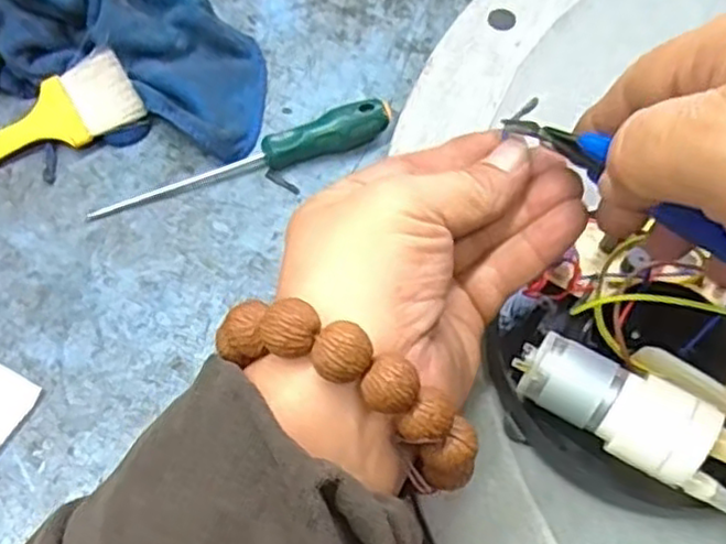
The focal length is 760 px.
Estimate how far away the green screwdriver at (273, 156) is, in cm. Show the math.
Edge pixels: (97, 219), (375, 99)
True span across the line of sight ≈ 15.8 cm
Span in pixels = √((375 − 97)² + (219 − 99)²) = 303 px
Distance from the camera = focal length × true span / span in pixels = 760 × 15.8 / 303 = 39.6 cm
